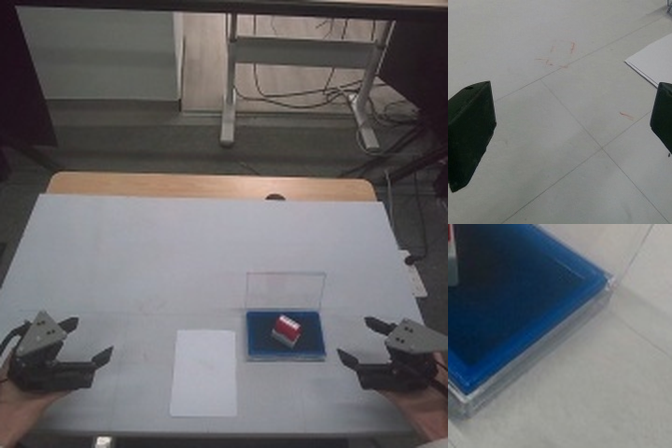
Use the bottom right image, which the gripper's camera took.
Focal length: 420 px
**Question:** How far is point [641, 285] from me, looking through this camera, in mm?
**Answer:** 213 mm from the camera.

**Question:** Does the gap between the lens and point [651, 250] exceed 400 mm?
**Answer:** no

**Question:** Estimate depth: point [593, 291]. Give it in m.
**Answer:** 0.184 m from the camera.

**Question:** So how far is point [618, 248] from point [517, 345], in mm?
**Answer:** Approximately 82 mm.

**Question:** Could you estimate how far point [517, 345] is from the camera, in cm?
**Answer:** About 16.2 cm from the camera.

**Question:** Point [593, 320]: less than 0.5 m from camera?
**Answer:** yes

